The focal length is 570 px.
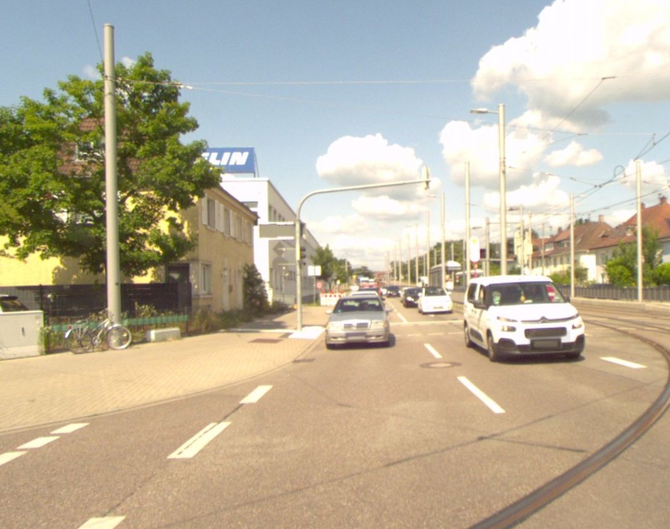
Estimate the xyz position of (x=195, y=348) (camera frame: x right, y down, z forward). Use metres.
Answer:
(-3.91, 2.42, 16.32)

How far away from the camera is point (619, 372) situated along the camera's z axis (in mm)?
9656

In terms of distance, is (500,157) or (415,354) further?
(500,157)

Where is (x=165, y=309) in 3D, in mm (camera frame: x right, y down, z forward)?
(-6241, 1715, 21445)

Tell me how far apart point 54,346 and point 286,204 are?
42.7 m

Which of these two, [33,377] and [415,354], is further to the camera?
[415,354]

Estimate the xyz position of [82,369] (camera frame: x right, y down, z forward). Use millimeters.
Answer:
(-5619, 2367, 12961)

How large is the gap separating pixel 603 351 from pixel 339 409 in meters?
7.37

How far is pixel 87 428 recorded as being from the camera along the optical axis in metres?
7.90

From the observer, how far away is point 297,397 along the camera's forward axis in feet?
30.3

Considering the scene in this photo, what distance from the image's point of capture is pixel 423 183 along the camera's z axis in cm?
2162

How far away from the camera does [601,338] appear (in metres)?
15.0

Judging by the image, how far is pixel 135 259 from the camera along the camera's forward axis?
17.9 meters

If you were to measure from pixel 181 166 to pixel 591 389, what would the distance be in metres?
13.5

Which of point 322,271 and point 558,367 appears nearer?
point 558,367

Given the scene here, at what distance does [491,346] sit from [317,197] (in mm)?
11655

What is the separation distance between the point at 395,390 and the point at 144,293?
1473cm

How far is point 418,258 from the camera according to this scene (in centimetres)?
6876

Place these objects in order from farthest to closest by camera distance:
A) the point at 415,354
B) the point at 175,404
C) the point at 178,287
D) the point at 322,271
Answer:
1. the point at 322,271
2. the point at 178,287
3. the point at 415,354
4. the point at 175,404

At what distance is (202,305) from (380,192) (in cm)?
845

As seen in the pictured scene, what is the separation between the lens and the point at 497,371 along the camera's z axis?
10.5 meters

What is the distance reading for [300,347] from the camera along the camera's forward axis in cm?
1691

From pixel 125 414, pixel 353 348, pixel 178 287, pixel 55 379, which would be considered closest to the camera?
pixel 125 414
